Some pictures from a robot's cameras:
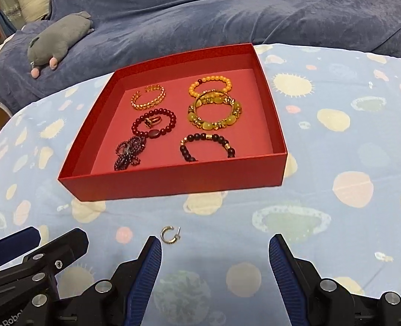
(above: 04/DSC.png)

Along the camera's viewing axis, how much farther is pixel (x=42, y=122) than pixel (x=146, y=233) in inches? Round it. Just about 9 inches.
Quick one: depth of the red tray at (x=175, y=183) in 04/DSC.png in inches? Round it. I'd say 9 inches.
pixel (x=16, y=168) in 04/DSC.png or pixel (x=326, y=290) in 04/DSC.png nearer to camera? It looks like pixel (x=326, y=290) in 04/DSC.png is nearer.
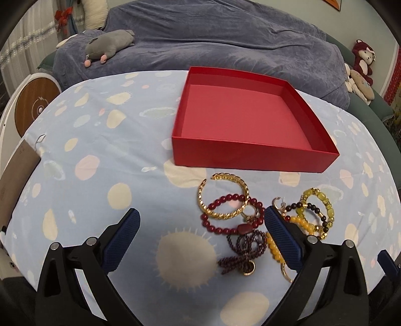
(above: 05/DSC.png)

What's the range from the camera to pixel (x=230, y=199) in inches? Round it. 7 inches, roughly.
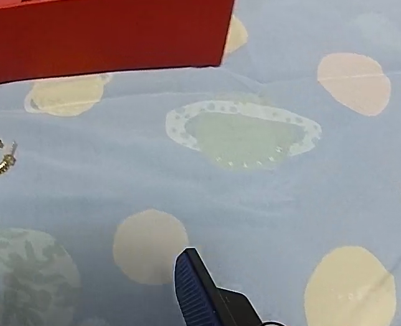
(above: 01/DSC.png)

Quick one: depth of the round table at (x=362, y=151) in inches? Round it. Looks like 7 inches.
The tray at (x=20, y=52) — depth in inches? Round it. It's about 6 inches away.
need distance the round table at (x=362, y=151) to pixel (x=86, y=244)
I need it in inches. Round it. My estimate is 5 inches.
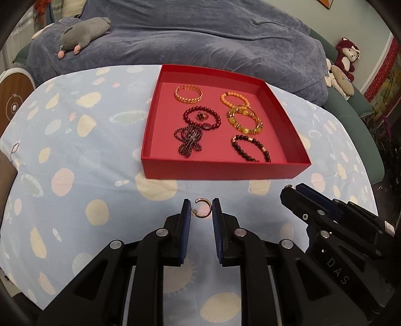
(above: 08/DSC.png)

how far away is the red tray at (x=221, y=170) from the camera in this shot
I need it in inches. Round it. The camera is 7 inches from the red tray at (x=221, y=170).
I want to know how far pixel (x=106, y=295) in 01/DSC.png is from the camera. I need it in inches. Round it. Around 5 inches.
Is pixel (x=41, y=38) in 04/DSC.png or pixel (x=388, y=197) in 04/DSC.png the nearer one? It looks like pixel (x=388, y=197) in 04/DSC.png is nearer.
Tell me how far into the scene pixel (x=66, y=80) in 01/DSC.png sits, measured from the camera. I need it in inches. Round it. 7 inches or so.
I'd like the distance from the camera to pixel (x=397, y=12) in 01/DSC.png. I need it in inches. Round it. Looks like 10 inches.
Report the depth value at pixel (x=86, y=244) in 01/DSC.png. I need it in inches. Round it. The depth is 6 inches.
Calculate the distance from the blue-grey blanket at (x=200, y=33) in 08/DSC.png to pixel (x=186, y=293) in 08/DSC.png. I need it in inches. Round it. Approximately 48 inches.
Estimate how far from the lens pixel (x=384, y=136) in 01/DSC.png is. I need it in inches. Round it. About 7 inches.
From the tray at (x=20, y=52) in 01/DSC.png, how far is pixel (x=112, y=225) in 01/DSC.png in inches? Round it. Roughly 4 inches in a straight line.
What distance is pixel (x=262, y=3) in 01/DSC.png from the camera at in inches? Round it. 9 inches from the camera.
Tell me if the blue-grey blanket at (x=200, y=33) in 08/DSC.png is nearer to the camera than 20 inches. No
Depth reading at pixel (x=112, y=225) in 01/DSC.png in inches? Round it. 6 inches.
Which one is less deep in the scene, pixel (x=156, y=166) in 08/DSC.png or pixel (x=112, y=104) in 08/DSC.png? That would be pixel (x=156, y=166) in 08/DSC.png.
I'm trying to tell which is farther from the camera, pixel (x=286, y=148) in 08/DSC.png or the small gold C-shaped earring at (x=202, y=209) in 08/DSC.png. Farther: pixel (x=286, y=148) in 08/DSC.png
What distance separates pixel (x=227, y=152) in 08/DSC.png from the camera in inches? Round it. About 9 inches from the camera.
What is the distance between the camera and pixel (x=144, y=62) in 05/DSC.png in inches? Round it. It's about 27 inches away.
